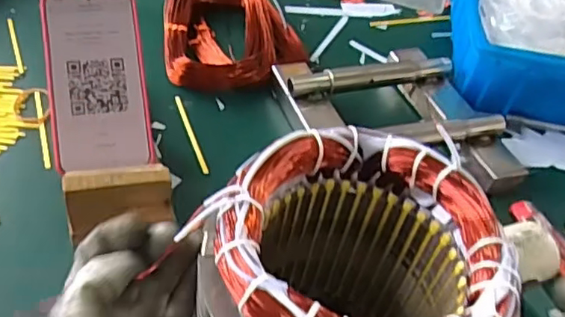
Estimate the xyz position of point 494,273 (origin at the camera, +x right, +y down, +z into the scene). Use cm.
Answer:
(9.5, 5.2, 27.3)

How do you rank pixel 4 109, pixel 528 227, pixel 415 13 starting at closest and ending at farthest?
pixel 528 227 < pixel 4 109 < pixel 415 13

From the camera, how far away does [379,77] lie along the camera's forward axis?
1.934ft

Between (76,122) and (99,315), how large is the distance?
0.785ft

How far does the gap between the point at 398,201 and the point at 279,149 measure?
0.265 feet

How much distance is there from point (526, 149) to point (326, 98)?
209 mm

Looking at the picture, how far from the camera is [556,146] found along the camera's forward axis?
61.6 cm

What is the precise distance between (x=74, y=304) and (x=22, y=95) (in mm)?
356

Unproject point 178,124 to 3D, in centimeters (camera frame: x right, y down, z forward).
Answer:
(-10.2, -3.3, 56.1)

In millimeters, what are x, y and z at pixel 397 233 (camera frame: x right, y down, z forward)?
(66, 44, 344)

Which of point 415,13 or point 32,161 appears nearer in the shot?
point 32,161

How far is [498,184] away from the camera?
0.540 meters

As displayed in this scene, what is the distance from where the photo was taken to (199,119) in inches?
22.54

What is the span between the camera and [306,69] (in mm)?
616

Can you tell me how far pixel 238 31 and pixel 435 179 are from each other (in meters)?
0.422

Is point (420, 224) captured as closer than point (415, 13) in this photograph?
Yes

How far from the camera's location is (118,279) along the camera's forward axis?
28.7 centimetres

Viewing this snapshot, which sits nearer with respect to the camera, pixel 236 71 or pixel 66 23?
pixel 66 23

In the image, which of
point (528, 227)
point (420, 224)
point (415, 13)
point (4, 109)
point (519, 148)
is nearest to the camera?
point (420, 224)

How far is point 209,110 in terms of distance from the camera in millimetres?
586

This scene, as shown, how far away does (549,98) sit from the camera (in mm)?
615

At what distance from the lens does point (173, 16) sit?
667 mm

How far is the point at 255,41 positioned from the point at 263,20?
4.2 centimetres
